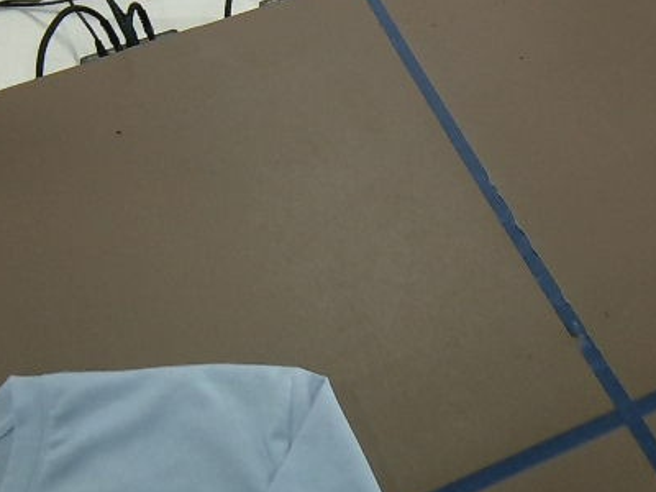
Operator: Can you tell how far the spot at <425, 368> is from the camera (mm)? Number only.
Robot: 434
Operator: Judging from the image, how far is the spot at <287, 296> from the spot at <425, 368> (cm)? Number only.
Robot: 9.7
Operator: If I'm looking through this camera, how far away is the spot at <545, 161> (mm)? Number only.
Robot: 508
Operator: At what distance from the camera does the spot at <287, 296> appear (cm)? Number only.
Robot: 46.9
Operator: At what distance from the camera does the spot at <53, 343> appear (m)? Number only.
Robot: 0.465
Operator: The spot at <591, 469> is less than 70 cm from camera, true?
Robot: yes
